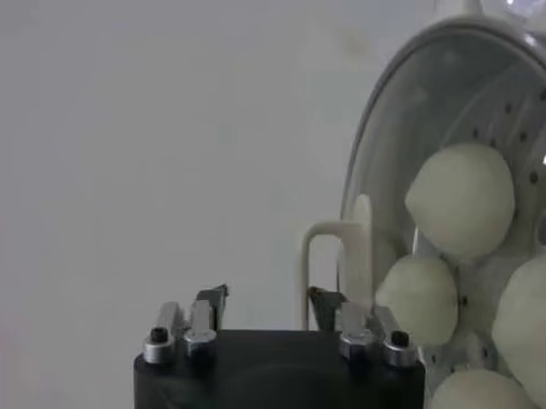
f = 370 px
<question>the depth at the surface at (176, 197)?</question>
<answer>543 millimetres</answer>
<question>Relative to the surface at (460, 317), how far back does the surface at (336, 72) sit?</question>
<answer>282 millimetres</answer>
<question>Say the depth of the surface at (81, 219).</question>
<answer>538 millimetres</answer>
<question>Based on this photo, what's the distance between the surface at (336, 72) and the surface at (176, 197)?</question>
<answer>310 millimetres</answer>
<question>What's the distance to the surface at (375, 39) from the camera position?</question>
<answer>582 millimetres</answer>
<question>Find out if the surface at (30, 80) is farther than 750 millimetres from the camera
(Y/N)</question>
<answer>N</answer>
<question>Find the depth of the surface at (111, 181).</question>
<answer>544 millimetres</answer>
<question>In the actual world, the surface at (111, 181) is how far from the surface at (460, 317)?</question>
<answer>483 millimetres</answer>
